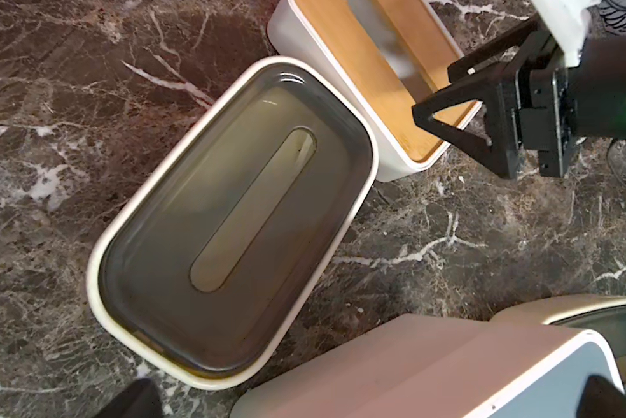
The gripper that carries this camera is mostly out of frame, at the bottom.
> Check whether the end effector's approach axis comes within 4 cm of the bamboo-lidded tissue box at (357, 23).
yes
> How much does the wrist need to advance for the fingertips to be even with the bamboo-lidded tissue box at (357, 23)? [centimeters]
Looks like 30.7 cm.
